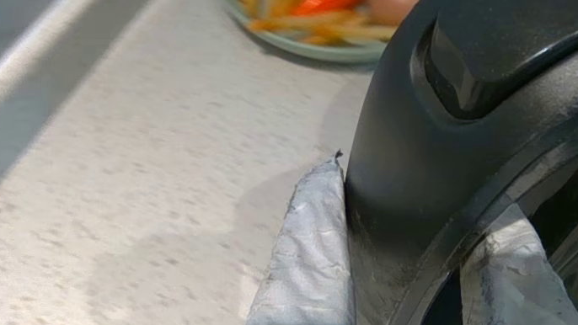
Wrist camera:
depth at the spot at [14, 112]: 35.2 cm
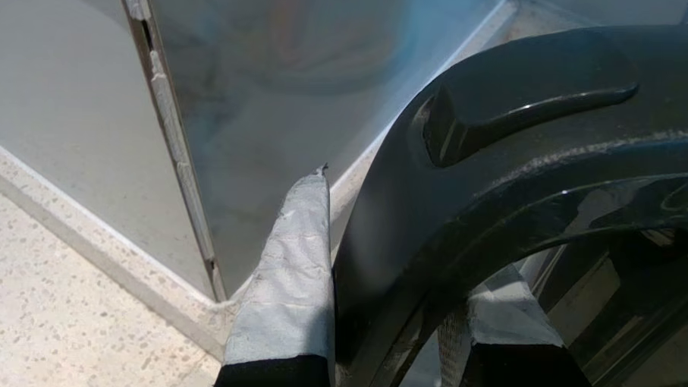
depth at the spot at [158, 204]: 21.5 cm
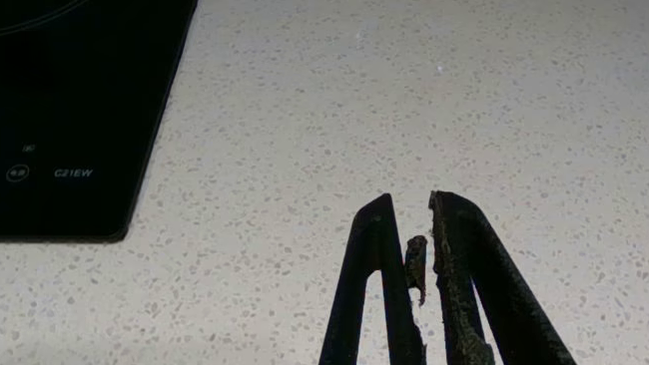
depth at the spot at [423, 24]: 42.5 cm
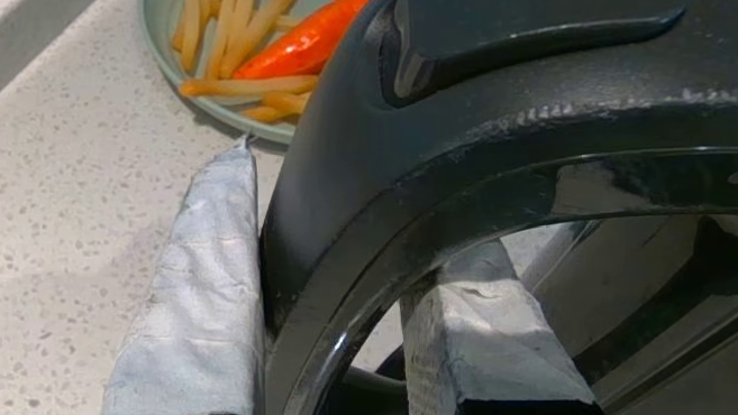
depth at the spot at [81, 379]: 29.4 cm
